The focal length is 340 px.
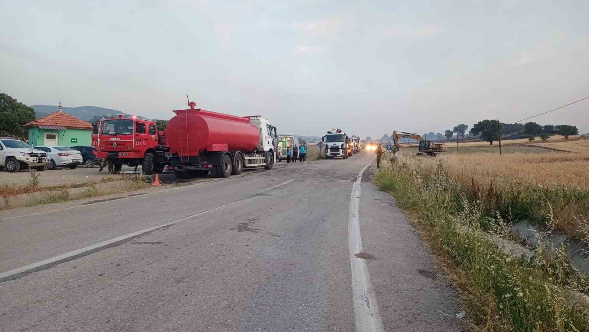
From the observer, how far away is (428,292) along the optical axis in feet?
13.1

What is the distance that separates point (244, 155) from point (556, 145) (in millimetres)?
40537

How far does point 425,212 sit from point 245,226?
4220 mm

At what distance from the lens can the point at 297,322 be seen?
3.17m

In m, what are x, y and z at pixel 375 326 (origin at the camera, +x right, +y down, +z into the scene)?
(0.74, 1.48, 3.15)

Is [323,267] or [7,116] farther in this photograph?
[7,116]

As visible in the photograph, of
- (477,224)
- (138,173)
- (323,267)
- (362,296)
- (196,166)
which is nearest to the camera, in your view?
(362,296)

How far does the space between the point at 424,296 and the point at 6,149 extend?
2339 centimetres

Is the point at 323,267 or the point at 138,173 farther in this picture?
the point at 138,173

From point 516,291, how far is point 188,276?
365 cm

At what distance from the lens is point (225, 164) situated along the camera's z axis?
722 inches

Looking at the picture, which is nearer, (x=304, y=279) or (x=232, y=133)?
(x=304, y=279)

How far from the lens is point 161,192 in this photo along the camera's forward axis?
41.2ft

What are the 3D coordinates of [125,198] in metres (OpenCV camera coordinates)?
(-5.46, 1.04, 11.09)

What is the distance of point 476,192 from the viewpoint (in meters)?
9.50

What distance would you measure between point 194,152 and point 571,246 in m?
14.8

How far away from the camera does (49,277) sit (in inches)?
161

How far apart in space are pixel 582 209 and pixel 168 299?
7304 millimetres

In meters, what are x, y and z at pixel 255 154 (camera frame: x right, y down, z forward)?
(-2.59, -0.77, 22.86)

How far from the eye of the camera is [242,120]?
68.3 feet

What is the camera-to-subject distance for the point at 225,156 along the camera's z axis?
60.0 feet

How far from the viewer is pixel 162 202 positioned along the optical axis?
396 inches

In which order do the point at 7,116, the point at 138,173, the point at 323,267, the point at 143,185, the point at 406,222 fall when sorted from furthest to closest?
the point at 7,116 > the point at 138,173 > the point at 143,185 > the point at 406,222 > the point at 323,267
